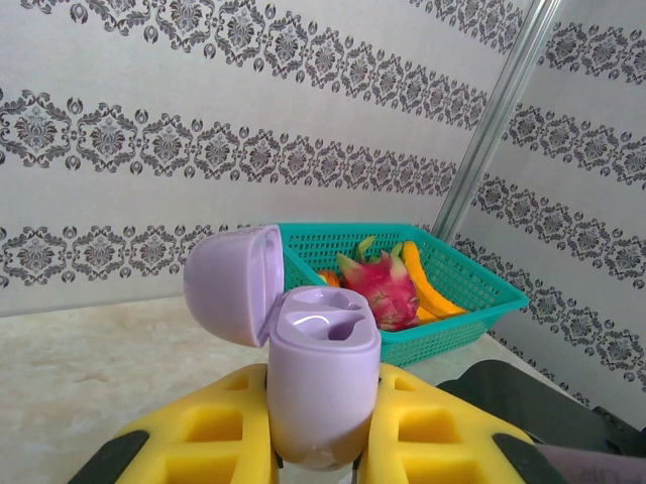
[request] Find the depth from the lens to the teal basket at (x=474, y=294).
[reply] 65.8 centimetres
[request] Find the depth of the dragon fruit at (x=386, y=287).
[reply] 53.3 centimetres
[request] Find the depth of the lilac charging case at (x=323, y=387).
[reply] 6.5 centimetres
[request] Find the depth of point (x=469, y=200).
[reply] 79.0 centimetres
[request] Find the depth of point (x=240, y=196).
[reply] 52.4 centimetres
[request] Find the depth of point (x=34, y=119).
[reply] 35.6 centimetres
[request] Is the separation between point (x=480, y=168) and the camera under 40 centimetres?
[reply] Nope
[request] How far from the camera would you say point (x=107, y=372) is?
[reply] 39.2 centimetres
